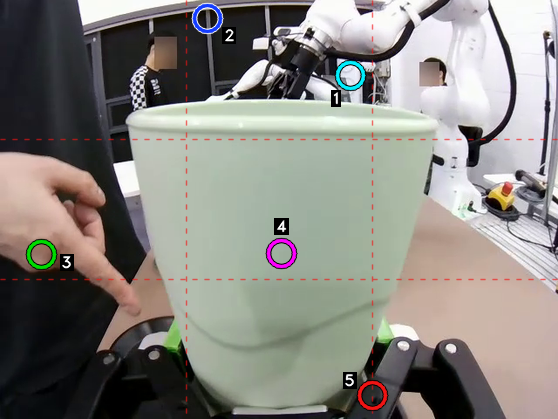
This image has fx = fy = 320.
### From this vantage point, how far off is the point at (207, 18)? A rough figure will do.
3750 millimetres, roughly.

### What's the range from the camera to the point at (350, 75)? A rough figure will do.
Estimated at 3205 millimetres.

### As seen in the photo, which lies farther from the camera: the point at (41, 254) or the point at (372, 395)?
the point at (41, 254)

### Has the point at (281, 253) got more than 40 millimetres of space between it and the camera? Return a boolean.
True

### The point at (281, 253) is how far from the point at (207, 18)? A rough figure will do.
Just about 4701 millimetres.

